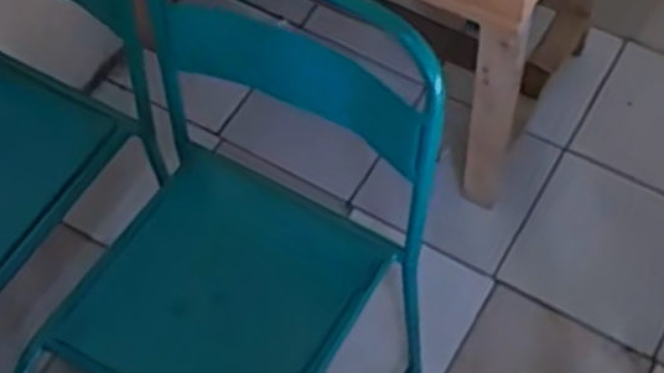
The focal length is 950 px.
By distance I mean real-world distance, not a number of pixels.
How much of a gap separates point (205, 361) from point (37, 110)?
18.37 inches

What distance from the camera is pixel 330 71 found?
115.2 cm

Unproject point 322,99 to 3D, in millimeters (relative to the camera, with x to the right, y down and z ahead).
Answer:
(-11, -106, 1160)

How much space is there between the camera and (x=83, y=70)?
1925 millimetres

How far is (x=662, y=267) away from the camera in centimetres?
167.3

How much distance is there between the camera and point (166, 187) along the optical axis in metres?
1.329

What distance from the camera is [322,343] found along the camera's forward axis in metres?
1.193

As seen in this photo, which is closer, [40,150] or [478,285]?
[40,150]

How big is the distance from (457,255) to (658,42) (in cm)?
65.9

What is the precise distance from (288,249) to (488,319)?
518mm

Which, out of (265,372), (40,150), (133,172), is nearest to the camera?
(265,372)

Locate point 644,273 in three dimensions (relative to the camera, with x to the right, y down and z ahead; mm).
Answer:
(557, 154, 1675)

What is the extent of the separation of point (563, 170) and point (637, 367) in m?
0.412

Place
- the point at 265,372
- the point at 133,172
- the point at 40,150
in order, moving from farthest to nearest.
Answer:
the point at 133,172 > the point at 40,150 > the point at 265,372

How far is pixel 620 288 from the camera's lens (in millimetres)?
1671

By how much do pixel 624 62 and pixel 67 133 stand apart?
1093 mm

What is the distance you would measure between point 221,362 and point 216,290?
0.104 m

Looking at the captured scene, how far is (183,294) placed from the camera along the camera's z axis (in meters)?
1.257

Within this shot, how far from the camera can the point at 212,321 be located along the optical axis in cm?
123.2

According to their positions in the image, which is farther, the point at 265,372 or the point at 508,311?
the point at 508,311

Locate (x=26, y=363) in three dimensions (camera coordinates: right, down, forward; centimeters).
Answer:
(-38.0, 22.0, 120.4)

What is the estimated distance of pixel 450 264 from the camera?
65.97 inches
